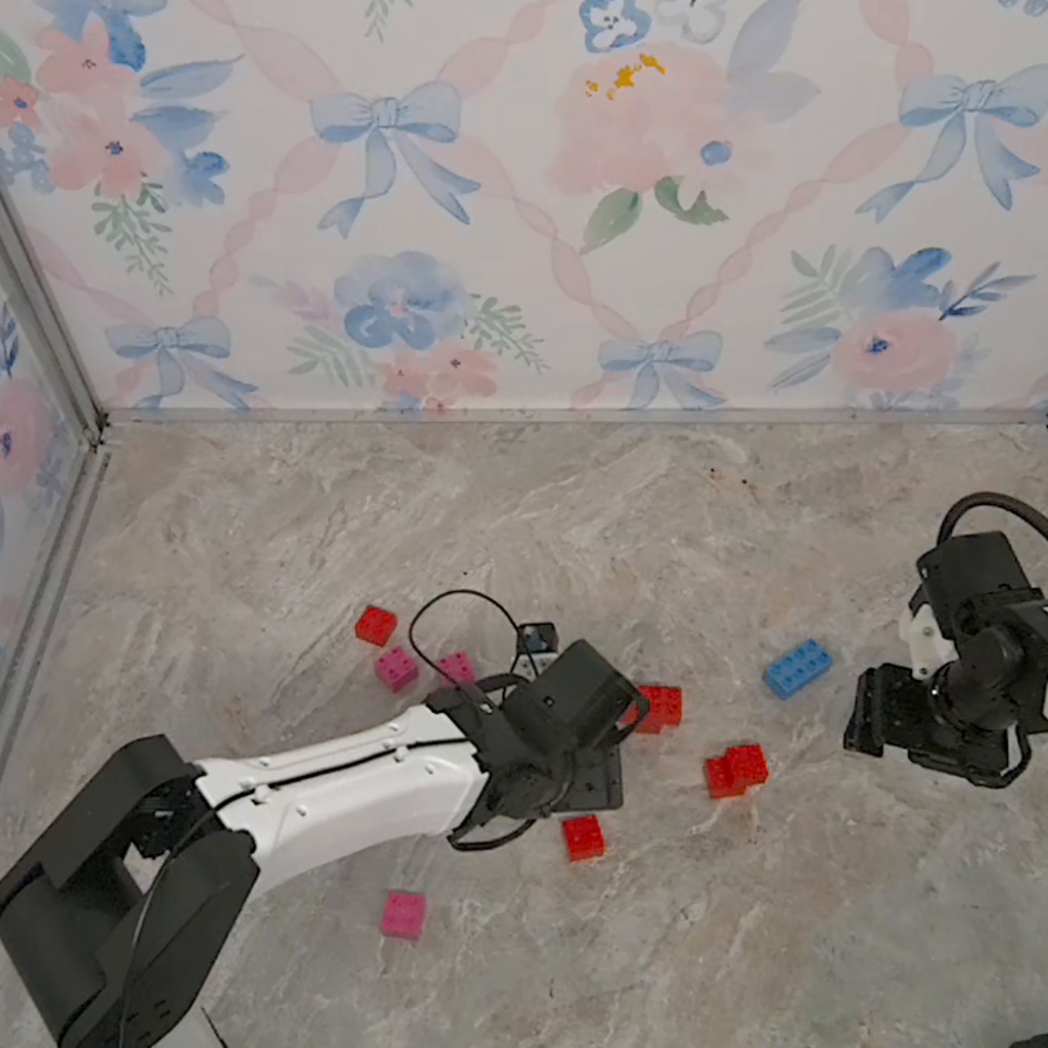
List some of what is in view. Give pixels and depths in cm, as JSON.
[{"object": "blue 2x4 lego brick", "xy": [797, 669], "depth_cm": 99.3}]
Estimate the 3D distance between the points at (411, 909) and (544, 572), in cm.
37.8
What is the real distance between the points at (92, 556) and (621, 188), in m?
0.68
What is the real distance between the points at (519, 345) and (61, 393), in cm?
53.6
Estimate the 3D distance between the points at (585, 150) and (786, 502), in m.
0.44
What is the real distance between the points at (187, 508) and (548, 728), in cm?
62.9
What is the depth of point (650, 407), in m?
1.27
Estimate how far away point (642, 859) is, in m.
0.90
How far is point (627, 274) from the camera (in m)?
1.12
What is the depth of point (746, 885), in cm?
88.4
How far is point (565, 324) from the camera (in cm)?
116.4
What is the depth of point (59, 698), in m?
0.99
